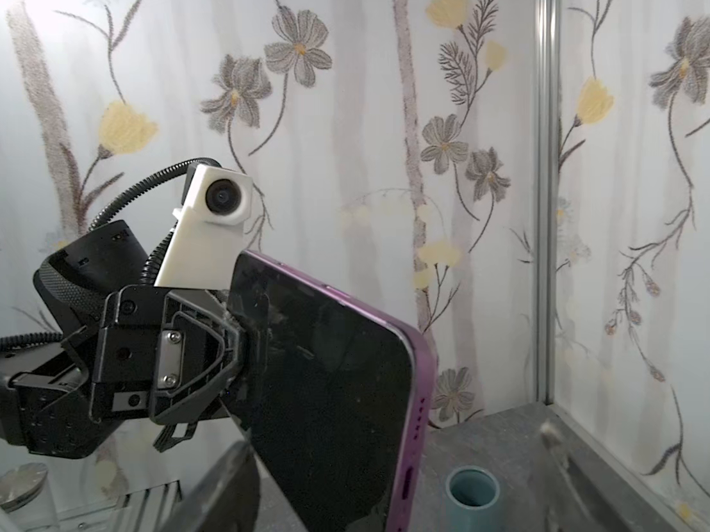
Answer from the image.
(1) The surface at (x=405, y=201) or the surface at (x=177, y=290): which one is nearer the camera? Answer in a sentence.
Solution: Between the surface at (x=405, y=201) and the surface at (x=177, y=290), the one more in the foreground is the surface at (x=177, y=290).
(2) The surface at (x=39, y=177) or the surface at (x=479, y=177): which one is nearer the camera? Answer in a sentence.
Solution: Between the surface at (x=39, y=177) and the surface at (x=479, y=177), the one more in the foreground is the surface at (x=39, y=177).
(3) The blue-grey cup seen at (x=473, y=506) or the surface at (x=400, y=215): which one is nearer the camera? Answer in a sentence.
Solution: Between the blue-grey cup seen at (x=473, y=506) and the surface at (x=400, y=215), the one more in the foreground is the blue-grey cup seen at (x=473, y=506).
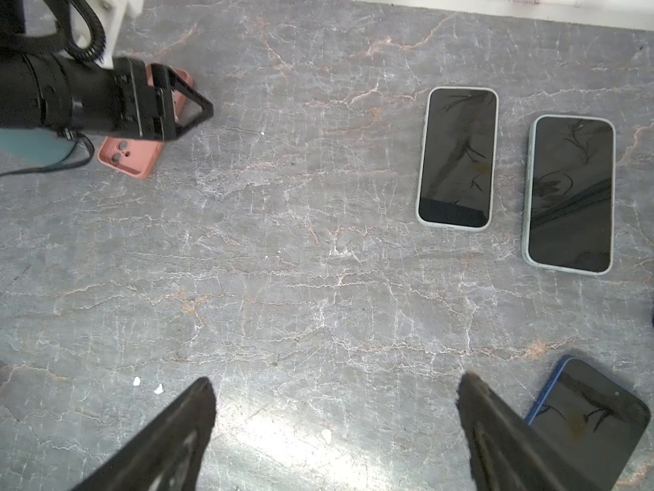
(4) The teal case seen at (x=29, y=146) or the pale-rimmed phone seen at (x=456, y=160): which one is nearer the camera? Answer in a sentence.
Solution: Between the teal case seen at (x=29, y=146) and the pale-rimmed phone seen at (x=456, y=160), the one more in the foreground is the pale-rimmed phone.
